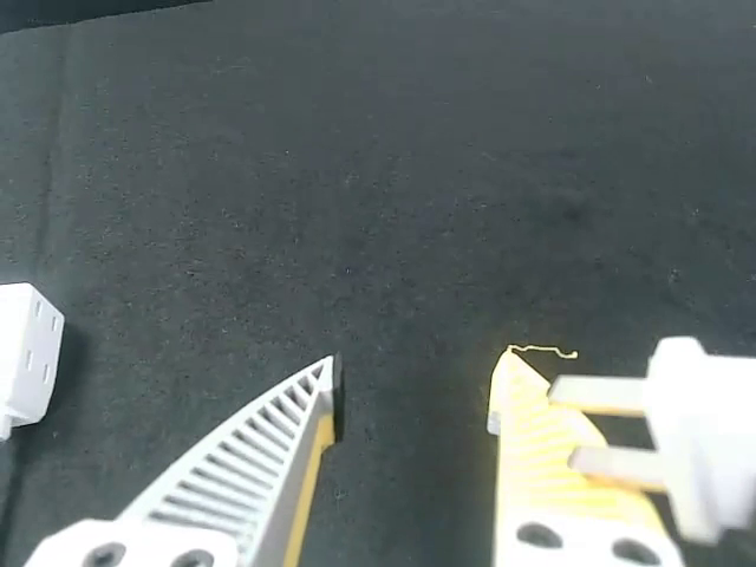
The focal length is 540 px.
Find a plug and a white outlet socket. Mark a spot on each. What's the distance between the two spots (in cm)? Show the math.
Plug: at (699, 440), depth ≈ 7.5 cm
White outlet socket: at (25, 354), depth ≈ 20.3 cm
Difference in the image plane ≈ 17.5 cm
Depth difference = 20.3 - 7.5 = 12.8 cm
Straight-line distance = √(difference in the image plane² + depth difference²) = √(17.5² + 12.8²) = 21.7 cm
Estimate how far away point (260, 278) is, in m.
0.25
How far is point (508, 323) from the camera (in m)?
0.23
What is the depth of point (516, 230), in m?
0.26
